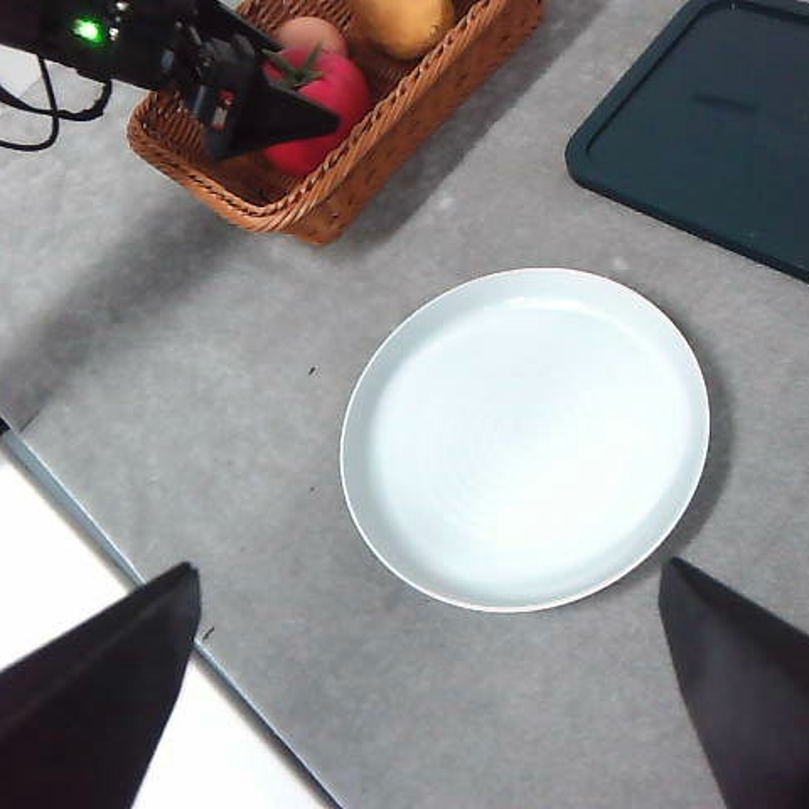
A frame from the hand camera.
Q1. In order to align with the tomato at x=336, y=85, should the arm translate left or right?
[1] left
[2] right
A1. 1

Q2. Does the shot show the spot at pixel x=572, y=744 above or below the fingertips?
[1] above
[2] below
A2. 2

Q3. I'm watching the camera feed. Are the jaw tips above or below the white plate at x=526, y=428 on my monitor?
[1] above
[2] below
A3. 2

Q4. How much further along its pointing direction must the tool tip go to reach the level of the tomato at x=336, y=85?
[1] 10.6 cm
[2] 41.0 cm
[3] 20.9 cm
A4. 2

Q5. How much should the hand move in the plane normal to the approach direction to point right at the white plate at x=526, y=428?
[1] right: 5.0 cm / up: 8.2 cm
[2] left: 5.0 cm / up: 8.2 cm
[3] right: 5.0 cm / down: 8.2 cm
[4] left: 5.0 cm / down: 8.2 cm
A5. 3

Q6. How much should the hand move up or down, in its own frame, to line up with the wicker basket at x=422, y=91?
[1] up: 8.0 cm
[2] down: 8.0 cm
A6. 1

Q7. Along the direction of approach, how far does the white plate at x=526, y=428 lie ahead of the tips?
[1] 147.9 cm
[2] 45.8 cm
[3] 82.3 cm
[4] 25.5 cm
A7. 4

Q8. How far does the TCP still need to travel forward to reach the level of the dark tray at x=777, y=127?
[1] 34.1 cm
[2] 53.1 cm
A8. 1

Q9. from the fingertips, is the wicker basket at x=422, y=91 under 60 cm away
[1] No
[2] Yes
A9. 2

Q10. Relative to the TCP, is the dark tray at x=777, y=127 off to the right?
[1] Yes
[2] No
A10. 1

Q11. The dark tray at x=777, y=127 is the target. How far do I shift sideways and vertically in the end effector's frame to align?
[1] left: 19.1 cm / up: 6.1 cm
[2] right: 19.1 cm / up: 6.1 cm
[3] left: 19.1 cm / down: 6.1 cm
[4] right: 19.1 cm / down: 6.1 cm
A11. 2

